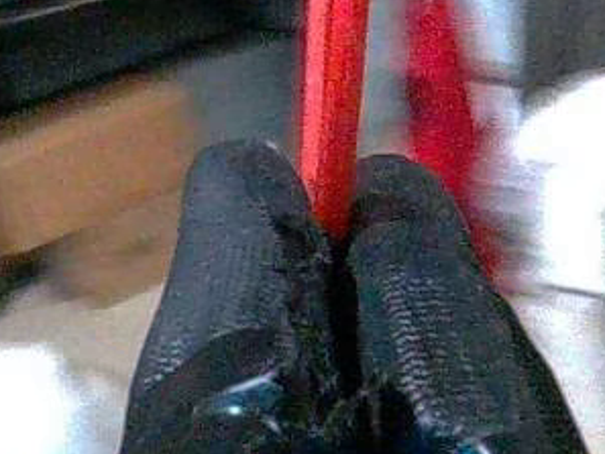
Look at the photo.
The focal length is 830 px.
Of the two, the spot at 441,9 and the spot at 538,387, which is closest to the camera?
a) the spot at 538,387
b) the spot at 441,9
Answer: a
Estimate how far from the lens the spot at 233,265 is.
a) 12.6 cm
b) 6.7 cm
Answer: b
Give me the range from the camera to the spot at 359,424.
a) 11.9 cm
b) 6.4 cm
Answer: b
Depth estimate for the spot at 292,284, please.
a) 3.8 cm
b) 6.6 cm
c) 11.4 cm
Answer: b
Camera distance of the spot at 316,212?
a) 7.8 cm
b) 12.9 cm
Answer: a
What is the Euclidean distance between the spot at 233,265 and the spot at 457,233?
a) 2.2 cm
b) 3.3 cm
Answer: a
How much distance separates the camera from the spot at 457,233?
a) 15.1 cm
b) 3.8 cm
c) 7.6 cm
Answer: c
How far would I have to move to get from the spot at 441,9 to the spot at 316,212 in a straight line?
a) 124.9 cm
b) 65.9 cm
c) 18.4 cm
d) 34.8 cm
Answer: b
